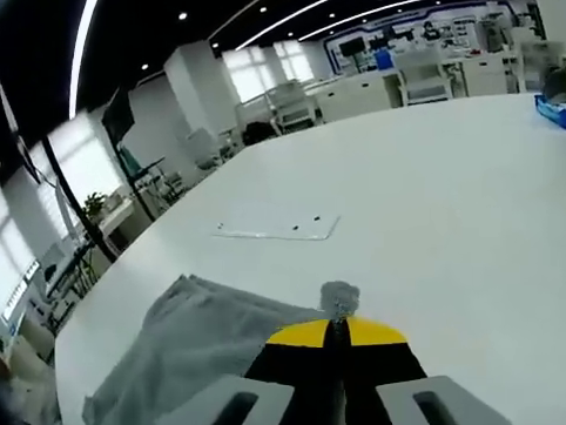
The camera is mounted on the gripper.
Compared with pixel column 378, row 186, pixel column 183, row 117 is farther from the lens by 4.5 meters.
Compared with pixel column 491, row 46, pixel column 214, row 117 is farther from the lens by 2.6 meters.
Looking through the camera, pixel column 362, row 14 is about 4.7 meters away.
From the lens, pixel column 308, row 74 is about 5.8 meters away.
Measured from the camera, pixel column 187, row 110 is 4.2 meters away.
